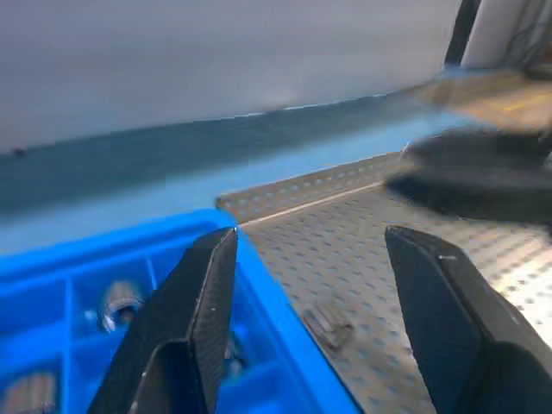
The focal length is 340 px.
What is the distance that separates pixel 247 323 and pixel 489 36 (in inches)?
38.48

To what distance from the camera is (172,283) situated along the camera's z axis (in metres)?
0.072

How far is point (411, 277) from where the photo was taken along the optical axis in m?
0.087

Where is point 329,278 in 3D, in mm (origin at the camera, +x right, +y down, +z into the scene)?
(42, 55, 272)

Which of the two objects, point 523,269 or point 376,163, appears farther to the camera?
point 376,163

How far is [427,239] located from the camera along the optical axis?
8.7cm

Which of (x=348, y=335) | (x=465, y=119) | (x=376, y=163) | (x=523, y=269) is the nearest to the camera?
(x=348, y=335)

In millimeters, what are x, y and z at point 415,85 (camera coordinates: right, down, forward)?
(304, -274, 740)

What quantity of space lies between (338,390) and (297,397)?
0.95 inches

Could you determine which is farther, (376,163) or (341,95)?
(341,95)

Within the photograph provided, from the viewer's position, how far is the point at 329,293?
0.848ft

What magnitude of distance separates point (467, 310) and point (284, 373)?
12.6 centimetres

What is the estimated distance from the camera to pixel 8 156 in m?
0.427

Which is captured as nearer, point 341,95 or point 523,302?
point 523,302

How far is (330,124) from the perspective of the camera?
54.7 cm

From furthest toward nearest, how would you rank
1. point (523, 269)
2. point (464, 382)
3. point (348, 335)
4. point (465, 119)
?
point (465, 119)
point (523, 269)
point (348, 335)
point (464, 382)

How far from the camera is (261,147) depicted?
1.532 ft

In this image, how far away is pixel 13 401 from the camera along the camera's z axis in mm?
158

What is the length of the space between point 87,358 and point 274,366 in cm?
10.1

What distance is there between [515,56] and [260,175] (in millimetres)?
879

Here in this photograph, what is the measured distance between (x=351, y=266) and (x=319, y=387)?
0.147m

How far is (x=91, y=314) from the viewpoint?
0.712 ft

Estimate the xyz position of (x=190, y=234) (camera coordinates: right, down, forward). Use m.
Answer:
(-0.064, 0.018, 0.252)
